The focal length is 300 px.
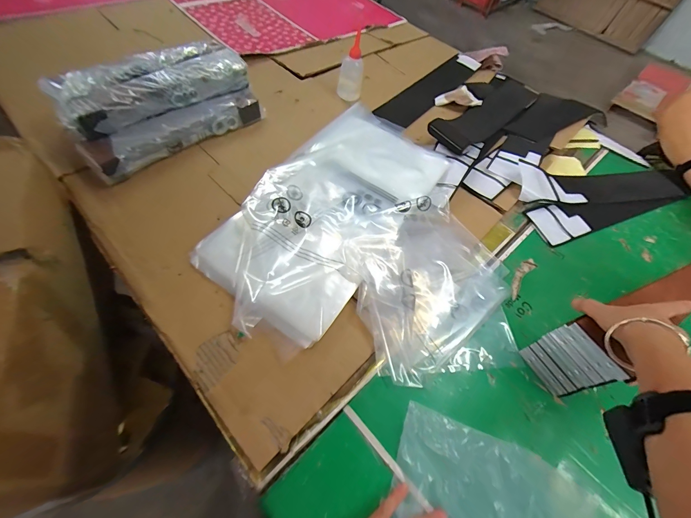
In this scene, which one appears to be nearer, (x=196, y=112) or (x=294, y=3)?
(x=196, y=112)

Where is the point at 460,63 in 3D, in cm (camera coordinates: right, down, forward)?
(35.7, -60.8, 94.0)

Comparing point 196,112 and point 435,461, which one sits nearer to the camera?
point 435,461

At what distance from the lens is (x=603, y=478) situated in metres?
0.413

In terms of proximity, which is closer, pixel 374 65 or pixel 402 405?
pixel 402 405

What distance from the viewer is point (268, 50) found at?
851 millimetres

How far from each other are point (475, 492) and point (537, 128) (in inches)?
31.23

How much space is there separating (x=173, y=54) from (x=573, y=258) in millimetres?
932

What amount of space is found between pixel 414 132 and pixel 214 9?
73.2cm

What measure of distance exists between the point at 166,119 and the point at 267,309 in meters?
0.483

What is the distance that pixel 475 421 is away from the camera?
452 millimetres

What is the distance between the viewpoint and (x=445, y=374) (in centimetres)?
47.2

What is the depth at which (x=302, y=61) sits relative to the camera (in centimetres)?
84.3

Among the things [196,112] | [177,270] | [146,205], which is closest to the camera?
[177,270]

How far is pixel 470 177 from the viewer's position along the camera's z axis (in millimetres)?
679

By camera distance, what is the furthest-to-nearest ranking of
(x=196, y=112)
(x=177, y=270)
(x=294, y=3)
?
(x=294, y=3) > (x=196, y=112) > (x=177, y=270)

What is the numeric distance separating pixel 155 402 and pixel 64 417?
196 millimetres

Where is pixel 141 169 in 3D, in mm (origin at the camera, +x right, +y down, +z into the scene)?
(-398, -174, 590)

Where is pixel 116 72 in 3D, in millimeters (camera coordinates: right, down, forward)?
(-428, -348, 564)

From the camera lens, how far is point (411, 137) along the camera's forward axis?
2.475 feet

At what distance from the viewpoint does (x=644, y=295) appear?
0.439 meters

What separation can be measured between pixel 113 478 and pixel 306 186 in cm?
58.2

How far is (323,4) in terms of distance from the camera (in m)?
1.049
